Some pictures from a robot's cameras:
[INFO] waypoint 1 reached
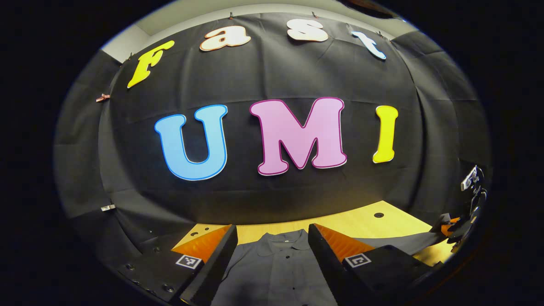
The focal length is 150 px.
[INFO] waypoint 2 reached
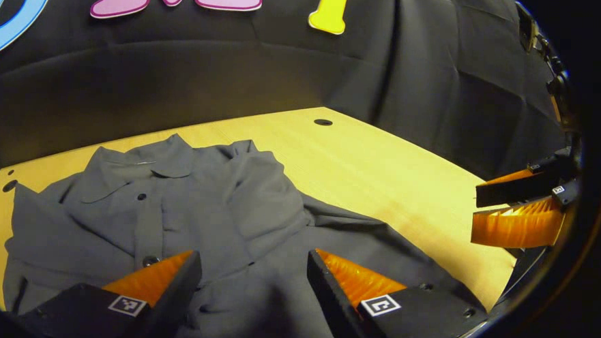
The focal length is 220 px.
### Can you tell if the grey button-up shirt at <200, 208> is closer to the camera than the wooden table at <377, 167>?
Yes

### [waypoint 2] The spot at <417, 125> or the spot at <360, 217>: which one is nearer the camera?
The spot at <360, 217>

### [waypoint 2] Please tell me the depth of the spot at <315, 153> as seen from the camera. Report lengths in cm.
About 42.9 cm

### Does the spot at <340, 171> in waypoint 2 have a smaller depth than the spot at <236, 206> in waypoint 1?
Yes

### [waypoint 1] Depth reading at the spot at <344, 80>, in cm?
About 46.6 cm

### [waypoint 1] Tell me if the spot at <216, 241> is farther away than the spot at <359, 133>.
No

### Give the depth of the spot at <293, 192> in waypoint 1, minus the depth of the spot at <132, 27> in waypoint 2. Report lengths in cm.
35.4 cm

